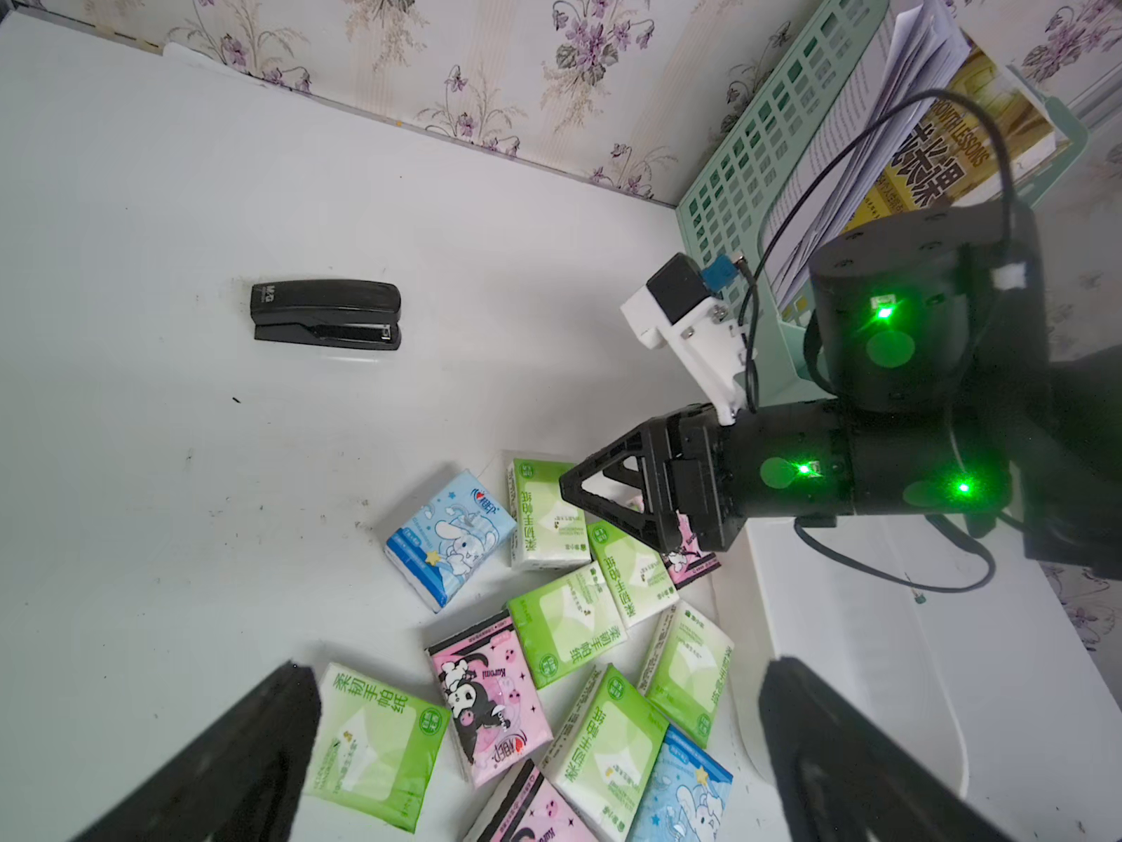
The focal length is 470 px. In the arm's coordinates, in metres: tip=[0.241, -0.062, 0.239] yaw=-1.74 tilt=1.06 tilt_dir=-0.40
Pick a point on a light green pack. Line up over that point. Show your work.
Light green pack: at (380, 732)
Going straight down, the gripper lands at: (401, 707)
Offset right in the image ≈ -0.009 m
Offset up in the image ≈ -0.011 m
Image right, in the arm's axes = (cos(yaw), sin(yaw)) = (cos(-1.74), sin(-1.74)) = (-0.168, -0.986)
Image up, in the arm's axes = (-sin(yaw), cos(yaw)) = (0.986, -0.168)
Move = offset right × image right + offset up × image up = -0.009 × (-0.168, -0.986) + (-0.011) × (0.986, -0.168) = (-0.009, 0.011) m
New position = tip + move = (0.241, -0.062) + (-0.009, 0.011) = (0.232, -0.051) m
Distance to move = √((-0.009)² + 0.011²) = 0.014 m
Lined up to begin with (within 0.02 m)? 0.014 < 0.02, so yes
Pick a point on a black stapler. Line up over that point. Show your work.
Black stapler: at (334, 311)
Going straight down, the gripper lands at: (401, 707)
Offset right in the image ≈ -0.082 m
Offset up in the image ≈ 0.232 m
Image right, in the arm's axes = (cos(yaw), sin(yaw)) = (cos(-1.74), sin(-1.74)) = (-0.168, -0.986)
Image up, in the arm's axes = (-sin(yaw), cos(yaw)) = (0.986, -0.168)
Move = offset right × image right + offset up × image up = -0.082 × (-0.168, -0.986) + 0.232 × (0.986, -0.168) = (0.243, 0.042) m
New position = tip + move = (0.241, -0.062) + (0.243, 0.042) = (0.484, -0.020) m
Distance to move = √(0.243² + 0.042²) = 0.247 m
Lined up to begin with (within 0.02 m)? 0.247 ≥ 0.02, so no
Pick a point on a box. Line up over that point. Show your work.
Box: at (478, 662)
Going straight down, the gripper lands at: (401, 707)
Offset right in the image ≈ 0.042 m
Offset up in the image ≈ 0.022 m
Image right, in the arm's axes = (cos(yaw), sin(yaw)) = (cos(-1.74), sin(-1.74)) = (-0.168, -0.986)
Image up, in the arm's axes = (-sin(yaw), cos(yaw)) = (0.986, -0.168)
Move = offset right × image right + offset up × image up = 0.042 × (-0.168, -0.986) + 0.022 × (0.986, -0.168) = (0.015, -0.045) m
New position = tip + move = (0.241, -0.062) + (0.015, -0.045) = (0.256, -0.107) m
Distance to move = √(0.015² + (-0.045)²) = 0.047 m
Lined up to begin with (within 0.02 m)? 0.047 ≥ 0.02, so no
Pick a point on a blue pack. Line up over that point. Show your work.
Blue pack: at (441, 545)
Going straight down, the gripper lands at: (401, 707)
Offset right in the image ≈ 0.014 m
Offset up in the image ≈ 0.087 m
Image right, in the arm's axes = (cos(yaw), sin(yaw)) = (cos(-1.74), sin(-1.74)) = (-0.168, -0.986)
Image up, in the arm's axes = (-sin(yaw), cos(yaw)) = (0.986, -0.168)
Move = offset right × image right + offset up × image up = 0.014 × (-0.168, -0.986) + 0.087 × (0.986, -0.168) = (0.083, -0.028) m
New position = tip + move = (0.241, -0.062) + (0.083, -0.028) = (0.324, -0.090) m
Distance to move = √(0.083² + (-0.028)²) = 0.088 m
Lined up to begin with (within 0.02 m)? 0.088 ≥ 0.02, so no
